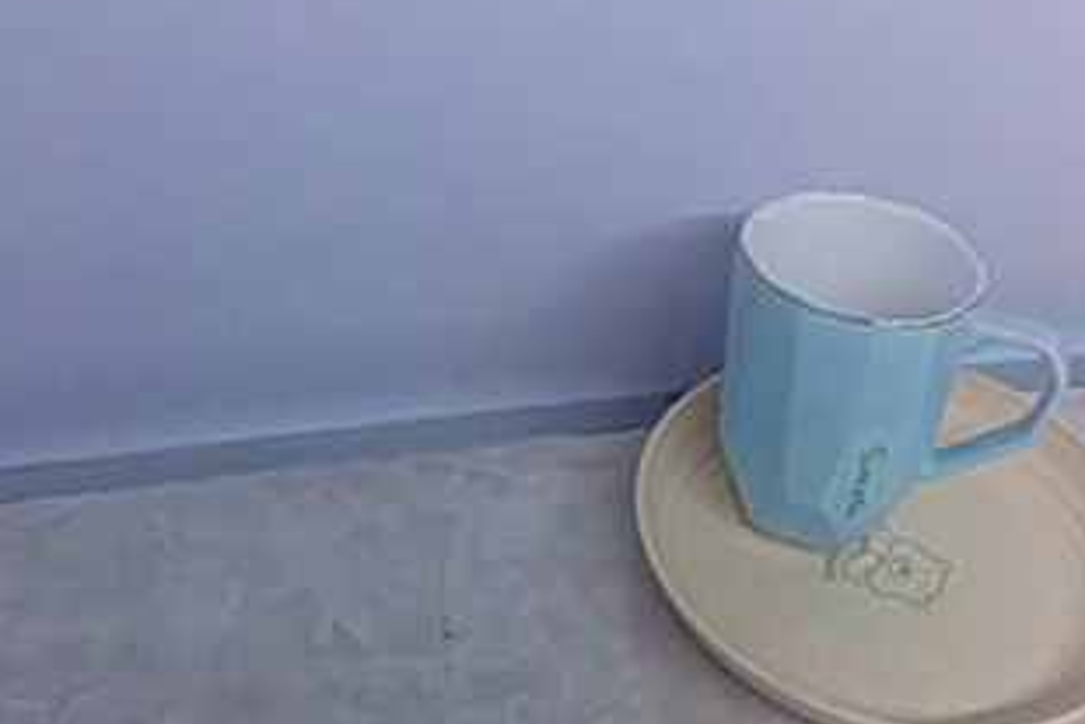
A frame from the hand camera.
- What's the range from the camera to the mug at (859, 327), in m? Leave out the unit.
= 0.362
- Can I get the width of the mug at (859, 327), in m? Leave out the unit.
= 0.103
